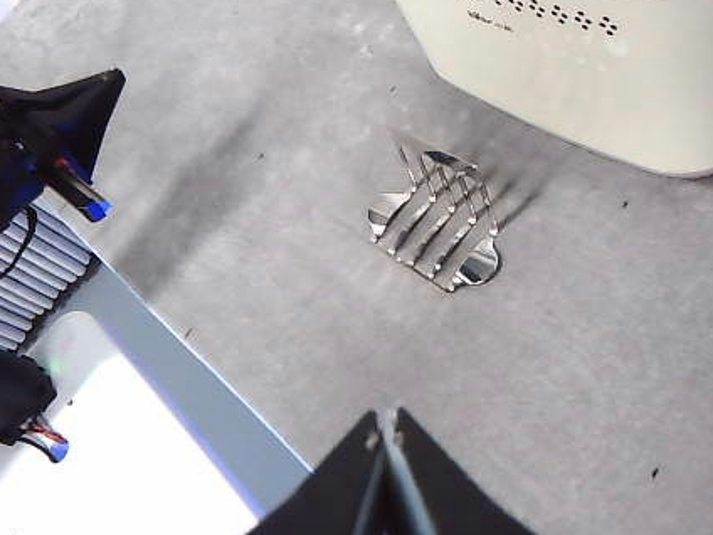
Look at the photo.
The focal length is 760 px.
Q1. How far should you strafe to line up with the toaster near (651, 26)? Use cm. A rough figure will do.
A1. Right: 12 centimeters.

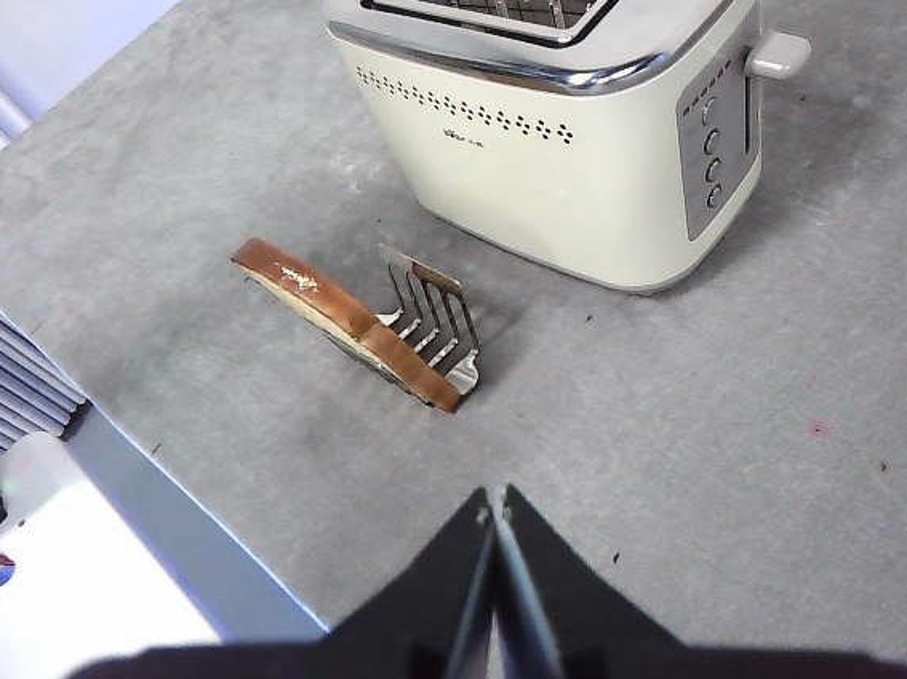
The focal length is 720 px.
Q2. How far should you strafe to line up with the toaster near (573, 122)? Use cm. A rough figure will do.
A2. Right: 4 centimeters.

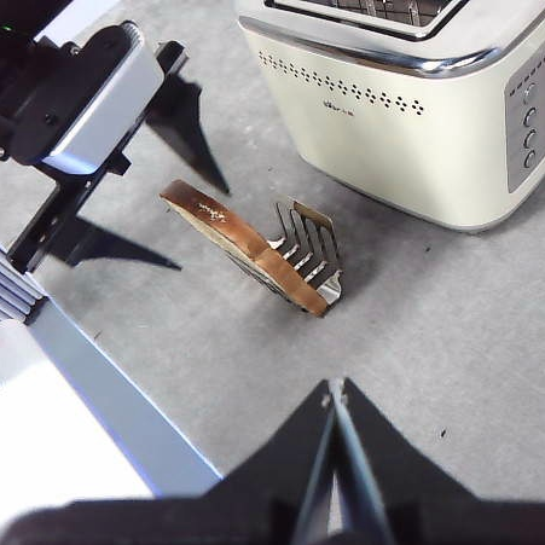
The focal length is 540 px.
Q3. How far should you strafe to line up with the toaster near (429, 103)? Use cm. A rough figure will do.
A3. Right: 6 centimeters.

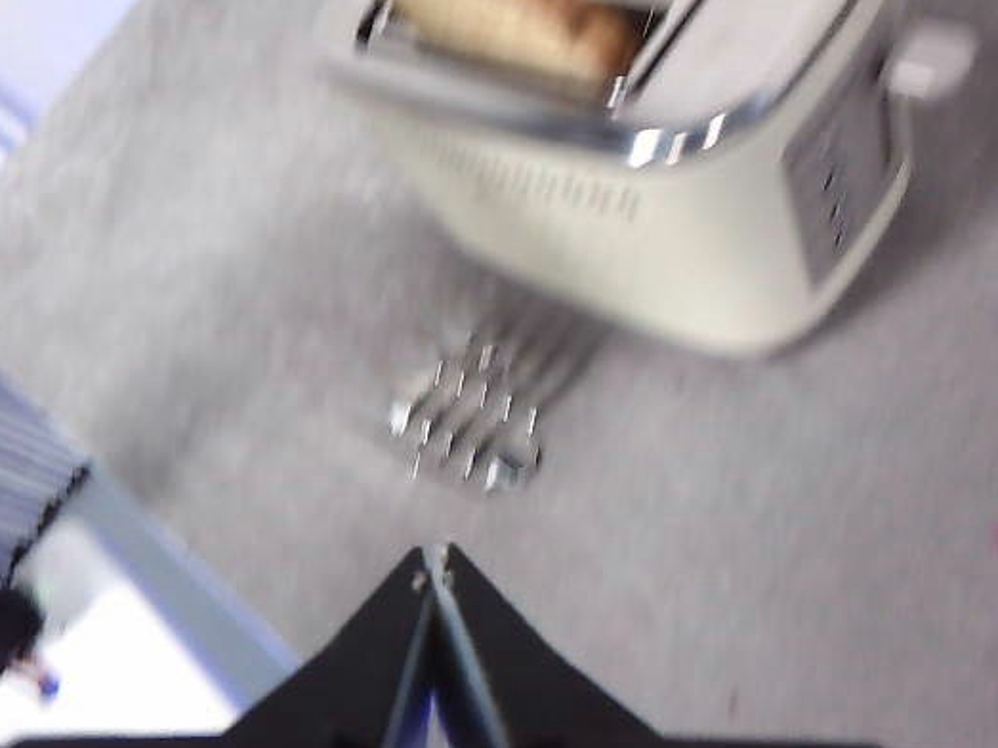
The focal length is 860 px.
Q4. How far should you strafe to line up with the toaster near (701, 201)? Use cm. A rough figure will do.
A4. Right: 10 centimeters.

